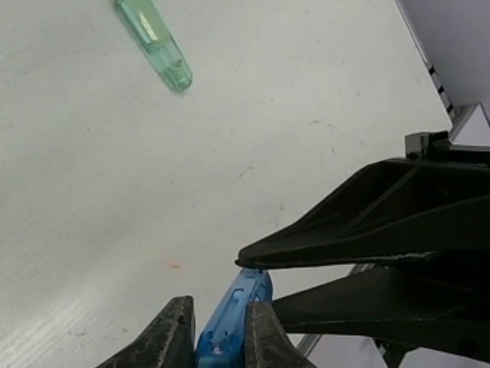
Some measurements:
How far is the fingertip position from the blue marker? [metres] The blue marker lies roughly 0.017 m from the fingertips.
